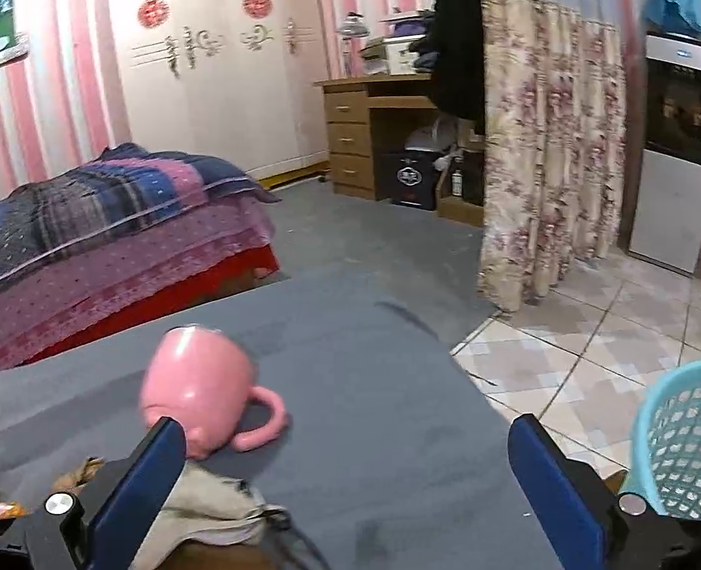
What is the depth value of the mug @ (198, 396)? 0.24 m
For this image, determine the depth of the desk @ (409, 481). 0.23 m
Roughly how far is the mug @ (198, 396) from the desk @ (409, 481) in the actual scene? 0.15 m
